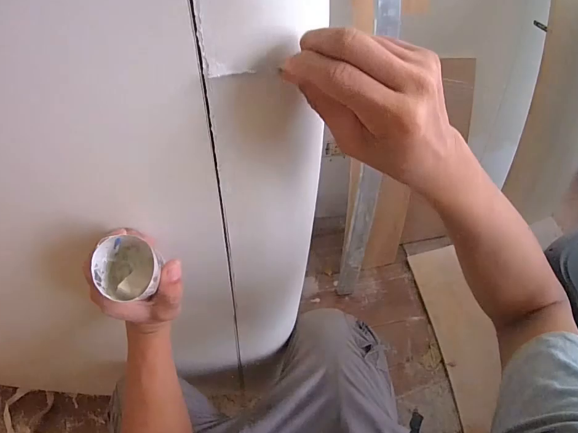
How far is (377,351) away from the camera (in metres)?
0.68

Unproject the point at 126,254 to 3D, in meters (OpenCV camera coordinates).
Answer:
(-0.163, 0.040, 0.357)

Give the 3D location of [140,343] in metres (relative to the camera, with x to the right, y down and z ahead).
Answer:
(-0.167, 0.153, 0.403)

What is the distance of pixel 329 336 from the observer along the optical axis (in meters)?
0.68

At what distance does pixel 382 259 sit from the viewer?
4.011 ft

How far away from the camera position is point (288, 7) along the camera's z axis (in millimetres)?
250

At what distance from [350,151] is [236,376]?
631 millimetres

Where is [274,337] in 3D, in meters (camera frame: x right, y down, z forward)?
(-0.019, 0.225, 0.684)

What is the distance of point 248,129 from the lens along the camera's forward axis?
0.30 m

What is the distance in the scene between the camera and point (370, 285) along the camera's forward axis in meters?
1.18

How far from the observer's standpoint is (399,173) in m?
0.27

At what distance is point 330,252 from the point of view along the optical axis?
1.30 meters

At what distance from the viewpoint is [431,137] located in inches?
9.33

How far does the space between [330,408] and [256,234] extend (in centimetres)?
36.6
